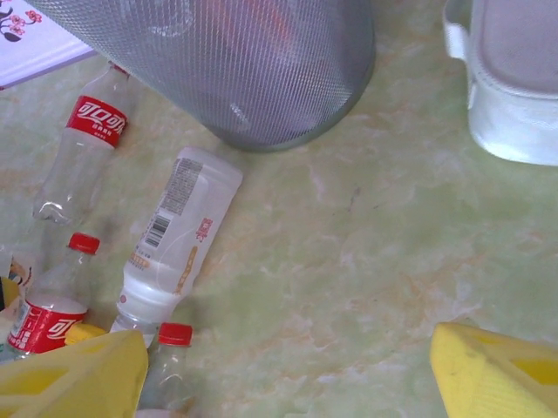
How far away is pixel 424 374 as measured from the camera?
0.843ft

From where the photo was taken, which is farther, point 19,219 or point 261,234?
point 19,219

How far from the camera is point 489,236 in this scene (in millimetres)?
266

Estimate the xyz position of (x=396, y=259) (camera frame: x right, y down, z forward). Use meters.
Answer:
(0.098, 0.042, 0.288)

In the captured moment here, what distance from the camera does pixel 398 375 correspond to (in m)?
0.263

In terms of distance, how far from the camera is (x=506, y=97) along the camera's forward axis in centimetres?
20.7

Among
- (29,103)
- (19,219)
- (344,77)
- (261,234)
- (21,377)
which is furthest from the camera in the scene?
(29,103)

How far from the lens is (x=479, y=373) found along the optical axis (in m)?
0.071

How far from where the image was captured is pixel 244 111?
0.904 feet

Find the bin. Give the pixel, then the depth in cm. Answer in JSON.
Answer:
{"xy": [261, 70], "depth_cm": 23.2}

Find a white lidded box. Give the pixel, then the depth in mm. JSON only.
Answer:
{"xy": [515, 87], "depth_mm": 200}

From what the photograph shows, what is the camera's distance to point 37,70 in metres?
0.604

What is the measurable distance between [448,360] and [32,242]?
56.2 centimetres

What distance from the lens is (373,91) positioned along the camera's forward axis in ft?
1.114

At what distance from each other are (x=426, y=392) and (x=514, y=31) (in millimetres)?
255

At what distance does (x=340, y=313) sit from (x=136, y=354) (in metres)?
0.228

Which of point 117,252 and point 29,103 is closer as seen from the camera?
point 117,252

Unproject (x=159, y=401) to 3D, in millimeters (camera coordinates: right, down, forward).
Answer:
(-122, 191, 334)
